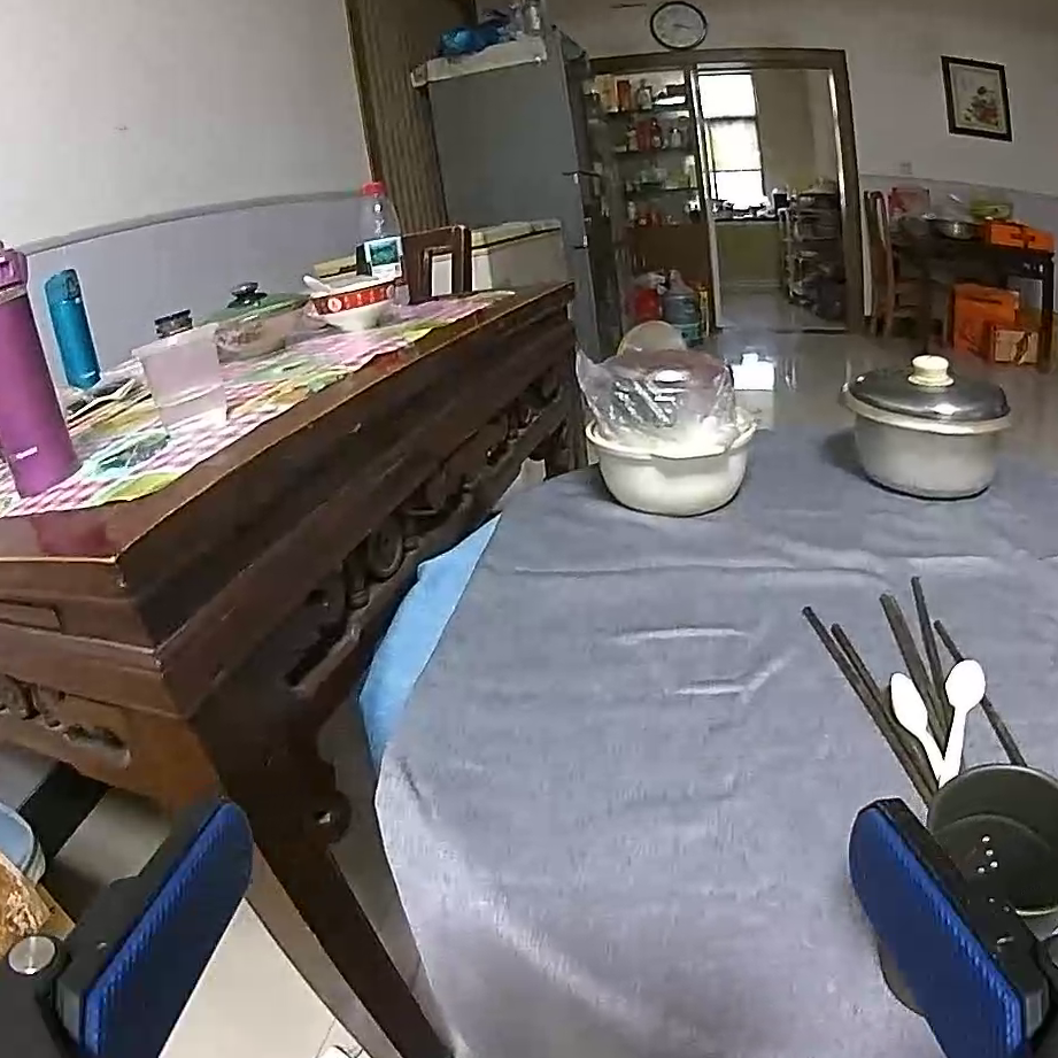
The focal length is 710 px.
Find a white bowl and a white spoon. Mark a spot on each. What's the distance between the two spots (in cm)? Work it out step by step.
White bowl: at (651, 484), depth ≈ 69.5 cm
White spoon: at (906, 702), depth ≈ 42.1 cm
Gap in the image plane ≈ 22.7 cm
Depth gap = 69.5 - 42.1 = 27.4 cm
Total distance = √(gap in the image plane² + depth gap²) = √(22.7² + 27.4²) = 35.6 cm
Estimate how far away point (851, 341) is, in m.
3.924
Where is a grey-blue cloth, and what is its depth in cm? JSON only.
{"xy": [633, 764], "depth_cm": 42.8}
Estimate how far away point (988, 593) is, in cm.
52.6
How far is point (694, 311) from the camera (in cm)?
414.3
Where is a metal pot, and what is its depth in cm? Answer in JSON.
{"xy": [926, 426], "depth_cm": 63.6}
